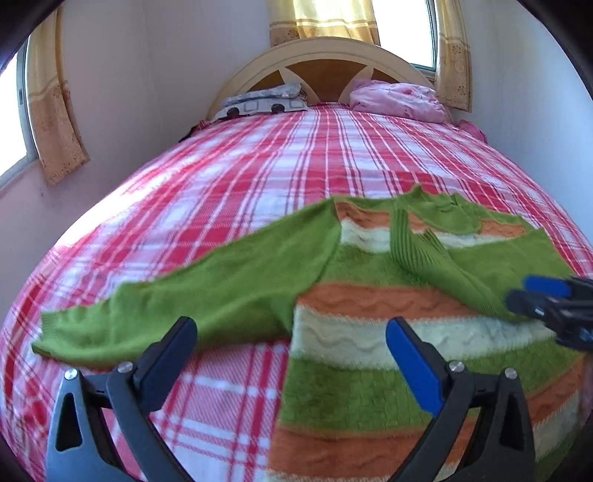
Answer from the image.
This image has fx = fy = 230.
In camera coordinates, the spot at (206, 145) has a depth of 64 cm.
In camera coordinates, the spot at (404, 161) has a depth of 39 cm.
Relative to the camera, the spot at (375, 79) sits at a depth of 104 cm.
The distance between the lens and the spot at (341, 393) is 12 cm.
